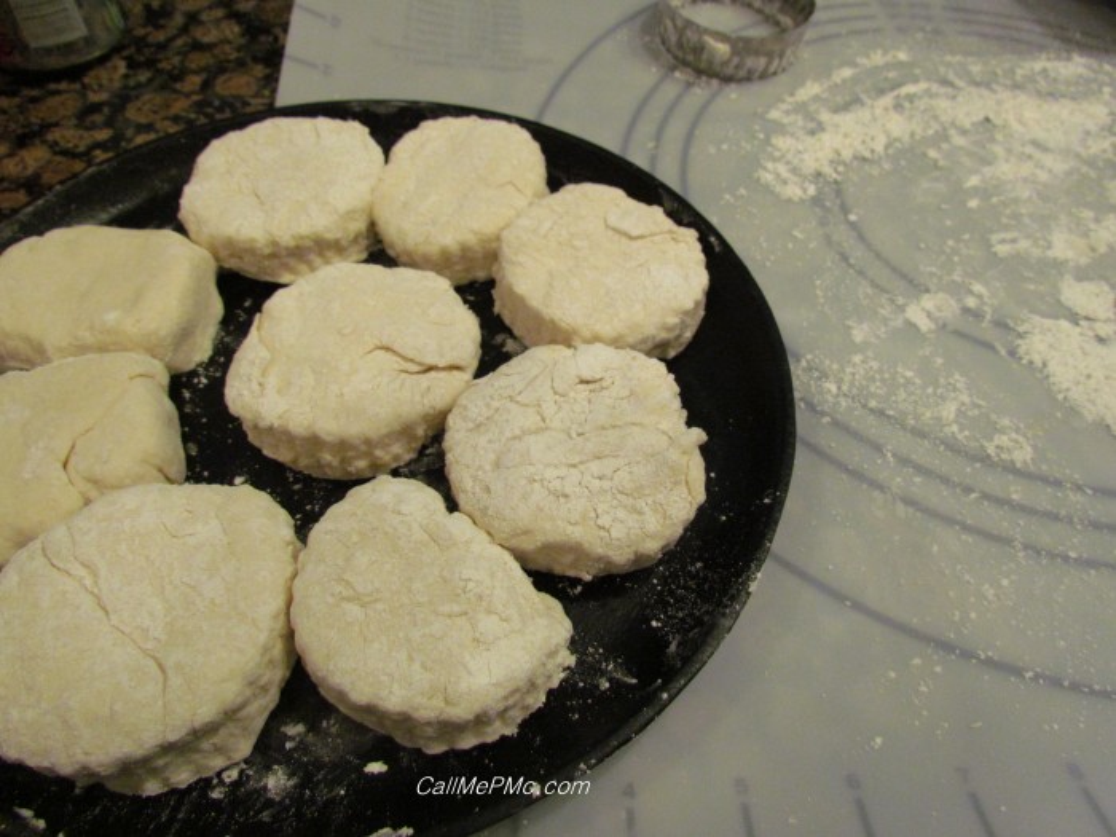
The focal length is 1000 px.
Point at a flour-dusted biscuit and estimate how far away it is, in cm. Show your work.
Position in the image: (421, 620)
Edges: (316, 528), (530, 713)
Size in the image = √((530 − 316)² + (713 − 528)²) = 283 px
Real size ≈ 6.3 cm
Distance = focal length × real size / size in the image = 1000 × 6.3 / 283 = 22.3 cm
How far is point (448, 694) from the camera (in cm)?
21.3
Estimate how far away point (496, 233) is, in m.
0.30
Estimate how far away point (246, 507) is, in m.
0.24
